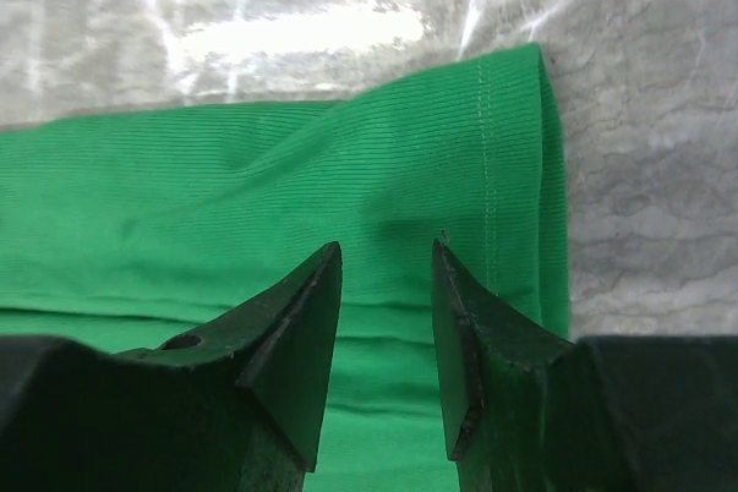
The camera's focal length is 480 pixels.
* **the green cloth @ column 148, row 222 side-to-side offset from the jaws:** Left: 3.8 inches.
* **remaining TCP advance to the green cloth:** 1.3 inches.
